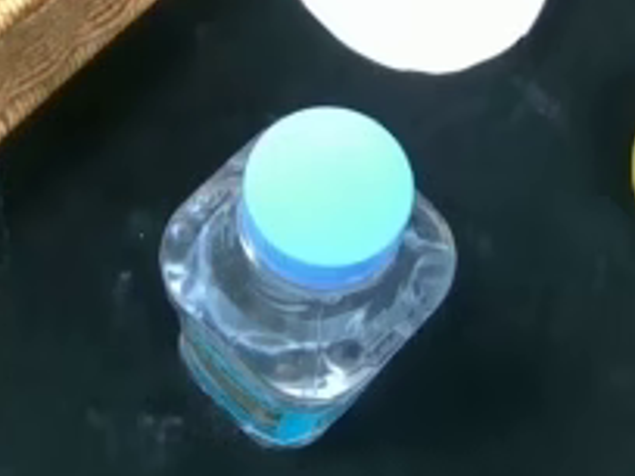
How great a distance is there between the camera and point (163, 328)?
1.107ft

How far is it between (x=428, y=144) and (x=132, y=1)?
4.62 inches

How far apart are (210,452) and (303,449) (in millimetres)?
30

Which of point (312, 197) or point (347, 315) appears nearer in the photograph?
point (312, 197)

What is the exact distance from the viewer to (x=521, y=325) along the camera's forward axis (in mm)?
348

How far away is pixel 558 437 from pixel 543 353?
2.8 cm

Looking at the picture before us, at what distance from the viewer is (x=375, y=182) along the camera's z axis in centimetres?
18.3

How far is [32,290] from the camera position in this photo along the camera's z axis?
0.337 metres

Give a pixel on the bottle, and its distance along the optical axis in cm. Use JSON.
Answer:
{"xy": [312, 272], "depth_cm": 18.4}

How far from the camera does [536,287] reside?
1.158 feet

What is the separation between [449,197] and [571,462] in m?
0.098

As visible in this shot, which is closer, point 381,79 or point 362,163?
point 362,163

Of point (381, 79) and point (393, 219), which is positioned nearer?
point (393, 219)

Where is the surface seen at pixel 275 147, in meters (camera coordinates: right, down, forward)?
(-0.008, -0.016, 0.182)

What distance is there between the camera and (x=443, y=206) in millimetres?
358

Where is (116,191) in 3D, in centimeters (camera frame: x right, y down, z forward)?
(-7.0, -1.6, 34.9)

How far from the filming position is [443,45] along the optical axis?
362mm

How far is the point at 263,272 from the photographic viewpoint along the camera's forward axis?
0.193m
